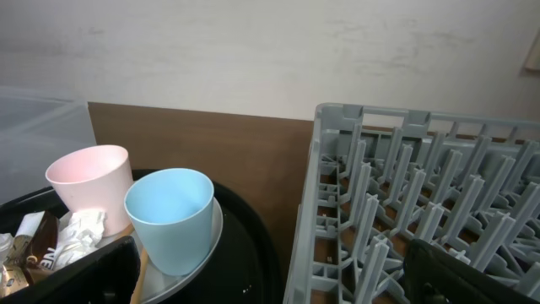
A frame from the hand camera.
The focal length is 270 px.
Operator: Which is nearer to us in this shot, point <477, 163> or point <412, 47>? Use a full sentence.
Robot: Comparing point <477, 163> with point <412, 47>, the nearer to the camera is point <477, 163>.
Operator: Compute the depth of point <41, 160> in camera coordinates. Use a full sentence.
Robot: The camera sees point <41, 160> at a depth of 0.368 metres.
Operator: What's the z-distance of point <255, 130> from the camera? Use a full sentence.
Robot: The distance between the lens and point <255, 130> is 0.579 metres.
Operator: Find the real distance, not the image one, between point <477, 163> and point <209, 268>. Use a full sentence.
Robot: In the real scene, point <477, 163> and point <209, 268> are separated by 0.386 metres, point to point.
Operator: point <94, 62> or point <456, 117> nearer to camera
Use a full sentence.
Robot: The nearer to the camera, of point <94, 62> and point <456, 117>, is point <456, 117>.
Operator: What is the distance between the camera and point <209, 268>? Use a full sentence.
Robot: The range from the camera to point <209, 268> is 0.277 metres.
